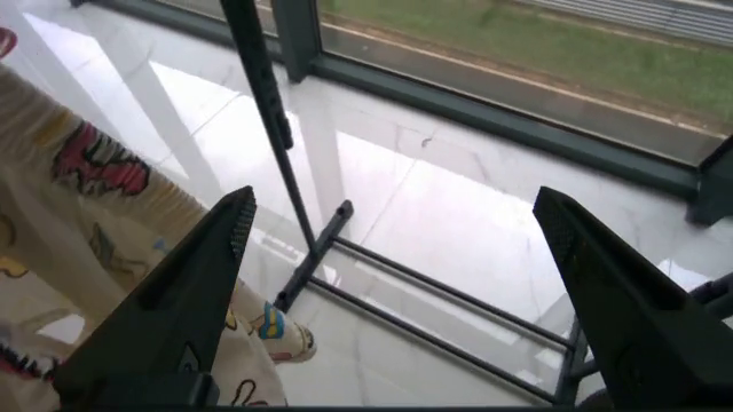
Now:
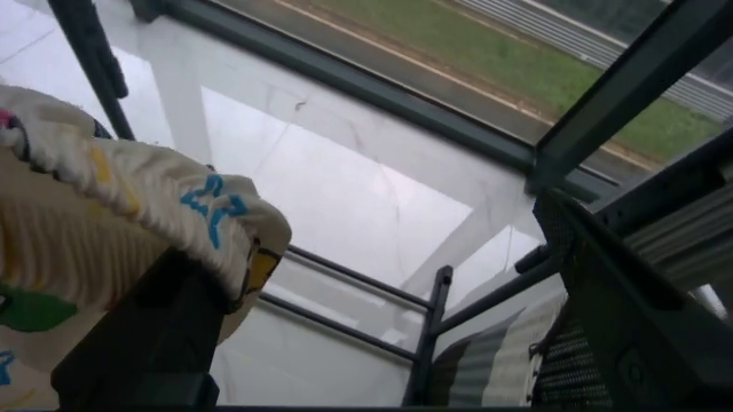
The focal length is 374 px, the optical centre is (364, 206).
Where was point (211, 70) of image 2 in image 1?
[347, 117]
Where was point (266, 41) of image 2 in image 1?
[393, 87]
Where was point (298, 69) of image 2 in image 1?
[423, 108]
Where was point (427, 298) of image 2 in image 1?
[566, 335]
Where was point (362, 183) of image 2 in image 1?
[490, 214]
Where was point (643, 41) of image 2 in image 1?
out of view
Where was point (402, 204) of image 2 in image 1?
[534, 234]
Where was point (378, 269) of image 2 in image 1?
[510, 302]
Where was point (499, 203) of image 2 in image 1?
[652, 233]
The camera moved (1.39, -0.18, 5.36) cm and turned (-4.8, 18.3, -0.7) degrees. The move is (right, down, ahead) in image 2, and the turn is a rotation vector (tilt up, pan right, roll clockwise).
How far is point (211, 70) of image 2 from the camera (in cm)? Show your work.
In image 1: (347, 117)
Lens distortion: small
With the camera's turn undone = (347, 117) rotated by (4.8, -18.3, 0.7) degrees = (220, 74)
Disparity in x = 220 - 211 = 9 px, too small to triangulate
Depth ~ 115.6 cm
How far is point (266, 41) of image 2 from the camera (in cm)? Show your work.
In image 1: (393, 87)
Lens distortion: small
With the camera's turn undone = (393, 87) rotated by (4.8, -18.3, 0.7) degrees = (272, 47)
Disparity in x = 272 - 266 = 6 px, too small to triangulate
Depth ~ 119.5 cm
